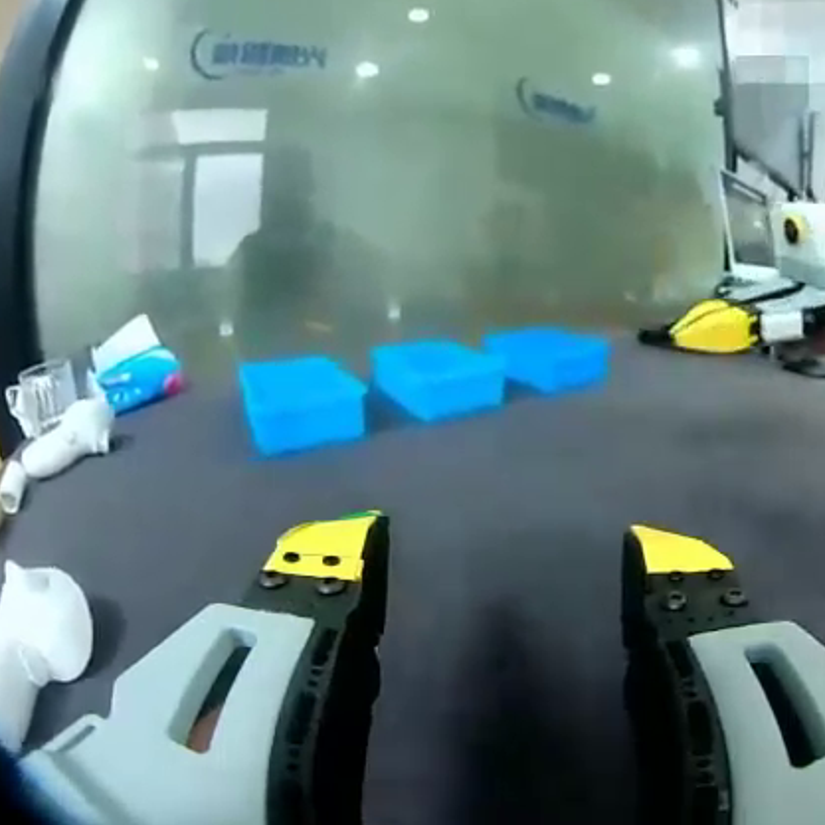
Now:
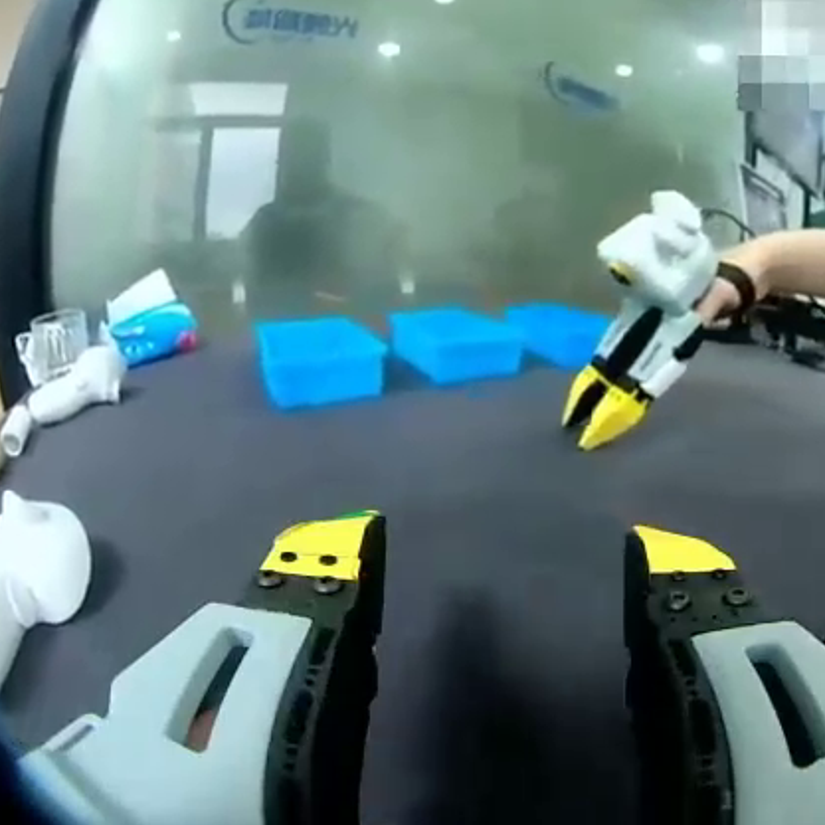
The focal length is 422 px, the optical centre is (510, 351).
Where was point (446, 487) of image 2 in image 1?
[435, 526]
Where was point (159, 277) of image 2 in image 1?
[142, 322]
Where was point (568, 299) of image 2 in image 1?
[555, 316]
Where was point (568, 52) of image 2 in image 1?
[543, 64]
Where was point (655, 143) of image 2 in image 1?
[635, 152]
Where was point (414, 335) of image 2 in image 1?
[397, 370]
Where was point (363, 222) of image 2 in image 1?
[344, 250]
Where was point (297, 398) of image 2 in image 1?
[282, 444]
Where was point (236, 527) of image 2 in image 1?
[231, 574]
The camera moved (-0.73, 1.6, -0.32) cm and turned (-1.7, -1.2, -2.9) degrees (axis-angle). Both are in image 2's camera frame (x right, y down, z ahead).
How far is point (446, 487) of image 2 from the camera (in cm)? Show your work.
Same point in image 1: (435, 526)
Lens distortion: too large to triangulate
Estimated depth ≈ 27.1 cm
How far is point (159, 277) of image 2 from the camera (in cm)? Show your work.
Same point in image 1: (142, 322)
Lens distortion: too large to triangulate
Estimated depth ≈ 42.8 cm
